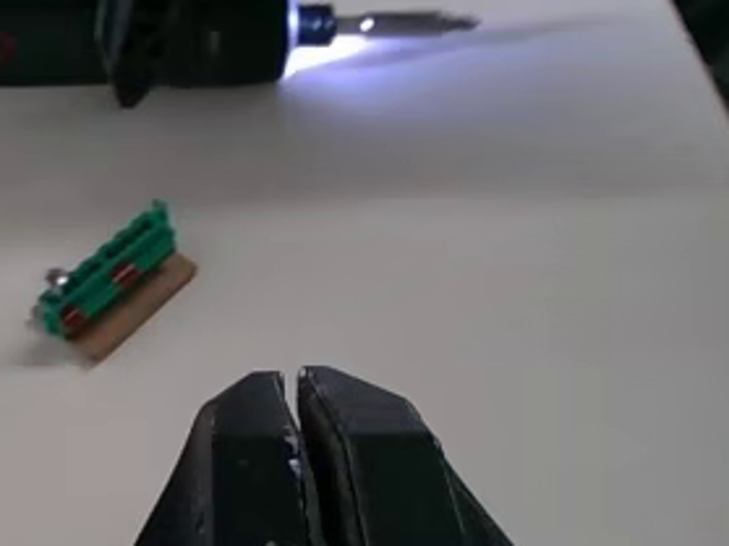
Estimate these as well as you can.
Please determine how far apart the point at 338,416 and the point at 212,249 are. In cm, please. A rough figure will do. about 24 centimeters
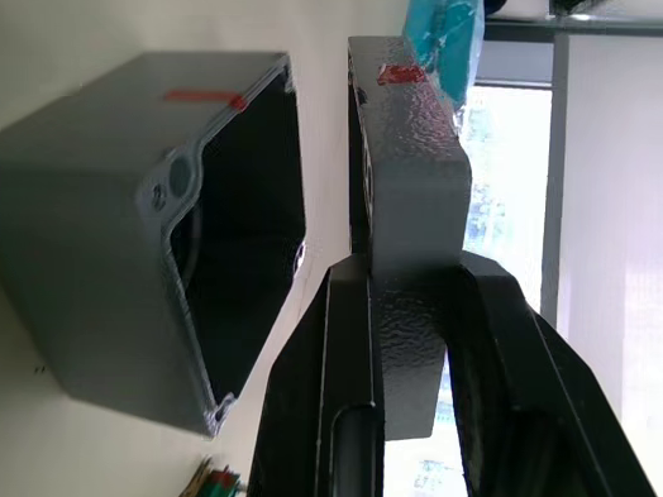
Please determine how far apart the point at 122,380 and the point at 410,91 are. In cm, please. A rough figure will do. about 9 centimeters
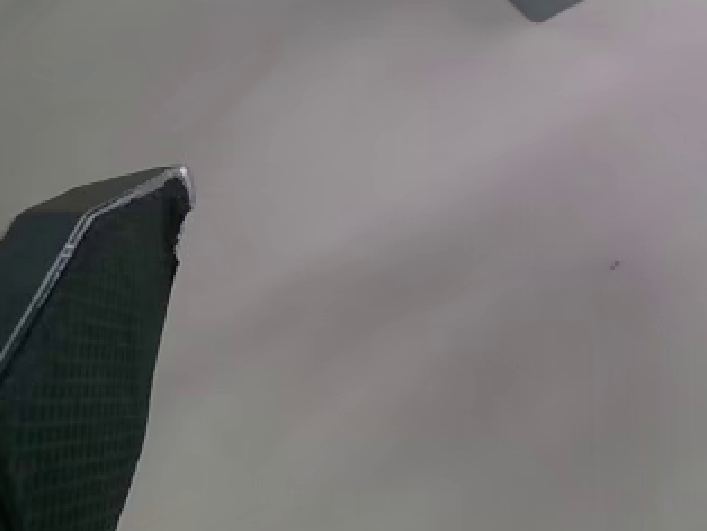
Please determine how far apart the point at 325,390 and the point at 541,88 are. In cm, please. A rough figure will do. about 12 centimeters
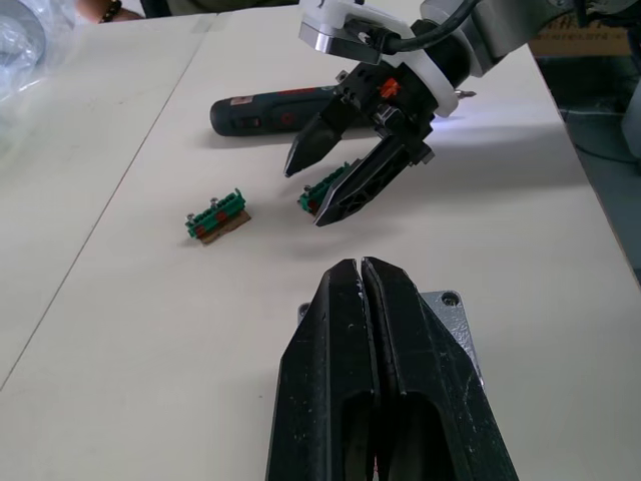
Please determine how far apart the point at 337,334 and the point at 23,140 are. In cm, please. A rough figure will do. about 52 centimeters
